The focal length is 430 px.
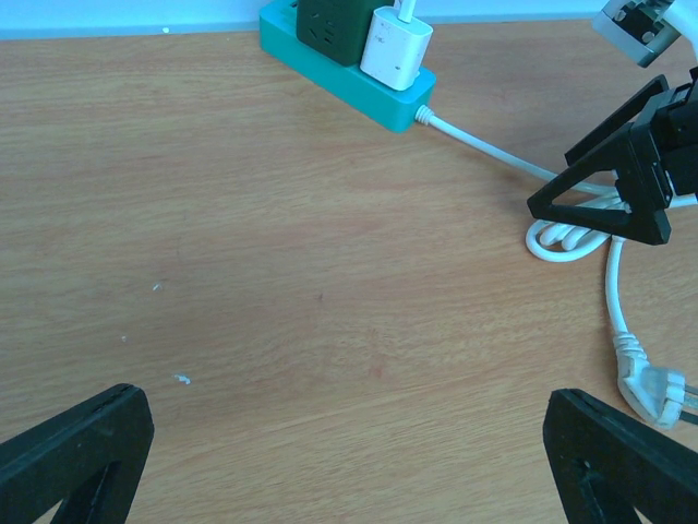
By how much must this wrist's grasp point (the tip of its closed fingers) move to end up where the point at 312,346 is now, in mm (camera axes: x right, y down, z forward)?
(-20, 18, 159)

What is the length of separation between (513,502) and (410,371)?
0.281ft

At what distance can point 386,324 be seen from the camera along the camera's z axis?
0.874ft

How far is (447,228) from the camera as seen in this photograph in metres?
0.308

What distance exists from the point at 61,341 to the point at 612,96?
1.621 feet

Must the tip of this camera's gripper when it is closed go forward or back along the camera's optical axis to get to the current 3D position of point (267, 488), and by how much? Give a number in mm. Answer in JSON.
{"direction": "forward", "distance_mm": 120}

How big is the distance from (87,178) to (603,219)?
0.335 m

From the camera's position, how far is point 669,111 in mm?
217

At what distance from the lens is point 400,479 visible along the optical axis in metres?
0.225

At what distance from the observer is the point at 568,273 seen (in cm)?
30.2

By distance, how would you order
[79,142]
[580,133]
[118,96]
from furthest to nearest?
[580,133] > [118,96] > [79,142]

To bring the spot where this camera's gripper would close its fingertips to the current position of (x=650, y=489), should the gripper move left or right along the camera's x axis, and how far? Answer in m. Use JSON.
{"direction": "right", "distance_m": 0.045}

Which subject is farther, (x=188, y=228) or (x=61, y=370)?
(x=188, y=228)

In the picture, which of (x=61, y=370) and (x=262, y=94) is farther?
(x=262, y=94)

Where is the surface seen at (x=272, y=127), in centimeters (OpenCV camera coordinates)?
(-5.8, -10.3, 33.5)

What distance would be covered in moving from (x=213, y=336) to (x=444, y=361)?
13.9 cm

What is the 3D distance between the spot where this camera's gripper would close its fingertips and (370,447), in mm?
152

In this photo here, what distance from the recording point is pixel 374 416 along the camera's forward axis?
239 millimetres

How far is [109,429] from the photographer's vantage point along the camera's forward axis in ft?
0.263

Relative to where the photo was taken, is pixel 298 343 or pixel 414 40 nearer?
pixel 298 343

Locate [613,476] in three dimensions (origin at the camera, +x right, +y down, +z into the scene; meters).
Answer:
(0.045, 0.037, 0.071)

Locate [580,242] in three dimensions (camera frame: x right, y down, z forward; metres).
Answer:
(0.168, -0.011, 0.303)

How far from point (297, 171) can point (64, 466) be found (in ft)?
0.875

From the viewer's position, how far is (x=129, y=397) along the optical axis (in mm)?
87

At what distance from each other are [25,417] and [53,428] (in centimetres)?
19.4

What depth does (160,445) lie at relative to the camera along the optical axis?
218 millimetres

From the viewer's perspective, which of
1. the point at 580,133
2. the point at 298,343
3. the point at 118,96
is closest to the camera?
the point at 298,343
